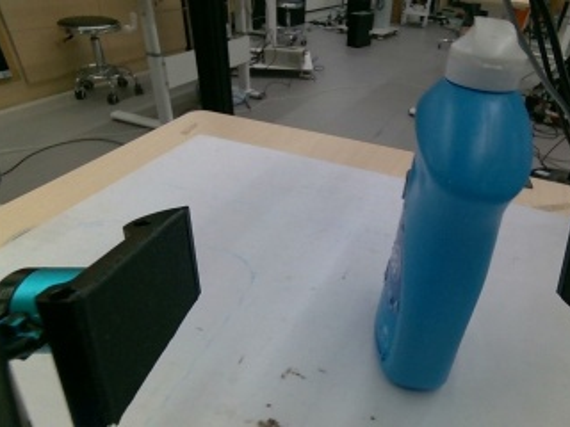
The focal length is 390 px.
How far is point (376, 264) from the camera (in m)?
0.329
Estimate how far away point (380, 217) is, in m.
0.386
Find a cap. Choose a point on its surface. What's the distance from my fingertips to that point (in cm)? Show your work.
Where the fingertips would meet: at (376, 238), depth: about 11.4 cm
Cap: at (487, 64), depth: about 15.6 cm
Forward = object depth - fingertip depth = 15.6 - 11.4 = 4.2 cm
Right of the fingertips: about 4.9 cm
Down from the fingertips: about -6.8 cm
Straight-line distance = sqrt(forward^2 + right^2 + down^2) = sqrt(4.2^2 + 4.9^2 + (-6.8)^2) = 9.4 cm
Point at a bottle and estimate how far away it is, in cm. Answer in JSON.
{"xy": [467, 173], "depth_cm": 15.3}
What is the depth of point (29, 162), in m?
1.715
